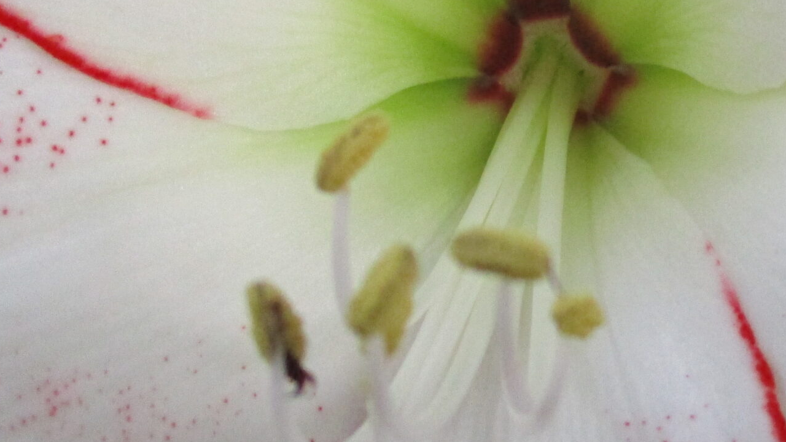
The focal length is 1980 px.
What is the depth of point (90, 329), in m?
0.185
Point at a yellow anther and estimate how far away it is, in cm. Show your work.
Pixel: (277, 329)
Endpoints: (256, 282), (303, 386)
Apparent size = √((303 - 256)² + (386 - 282)²) = 114 px
True size ≈ 1.0 cm
Distance from the camera = focal length · true size / apparent size = 1980 · 1.0 / 114 = 17.4 cm
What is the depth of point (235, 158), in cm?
19.4
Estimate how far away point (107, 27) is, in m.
0.184
